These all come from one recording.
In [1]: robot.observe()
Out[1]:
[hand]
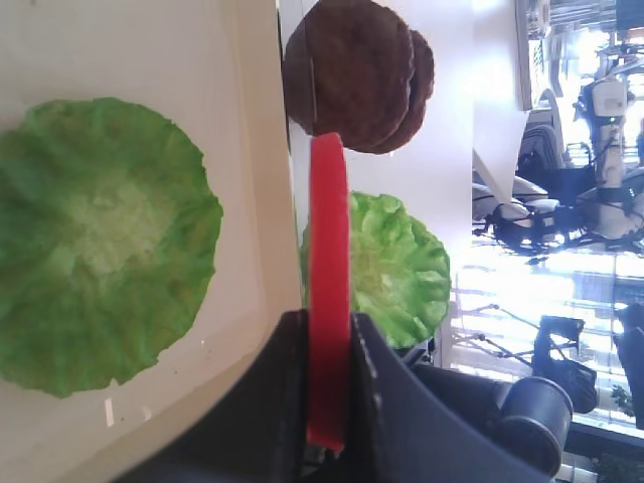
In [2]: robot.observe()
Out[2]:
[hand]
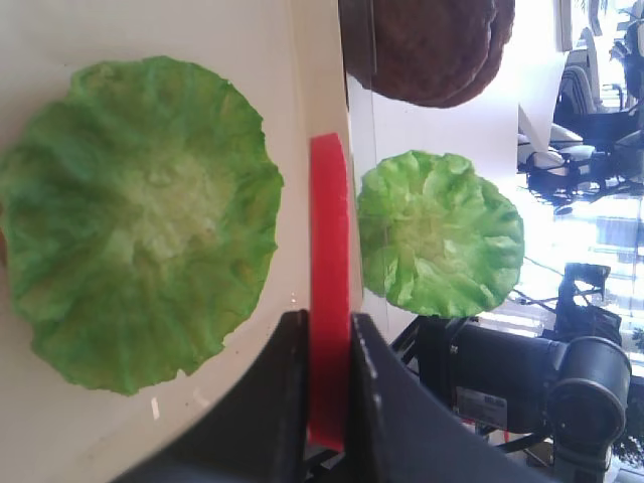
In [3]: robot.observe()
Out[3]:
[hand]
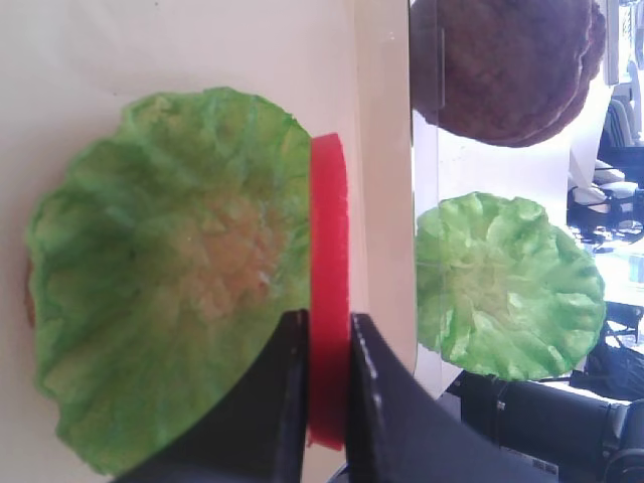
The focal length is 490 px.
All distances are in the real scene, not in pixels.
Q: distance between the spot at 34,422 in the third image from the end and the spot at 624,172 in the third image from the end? ~57.0 inches
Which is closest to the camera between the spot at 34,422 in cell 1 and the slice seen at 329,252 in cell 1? the slice seen at 329,252 in cell 1
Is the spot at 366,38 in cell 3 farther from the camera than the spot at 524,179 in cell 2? no
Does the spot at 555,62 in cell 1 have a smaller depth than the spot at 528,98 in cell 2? no
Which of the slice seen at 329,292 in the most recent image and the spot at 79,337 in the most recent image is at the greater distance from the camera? the spot at 79,337 in the most recent image
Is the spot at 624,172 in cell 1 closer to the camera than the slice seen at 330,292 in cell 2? no
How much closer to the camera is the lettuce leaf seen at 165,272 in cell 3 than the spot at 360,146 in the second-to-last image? 5.6 inches
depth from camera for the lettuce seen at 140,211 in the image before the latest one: ~6.9 inches
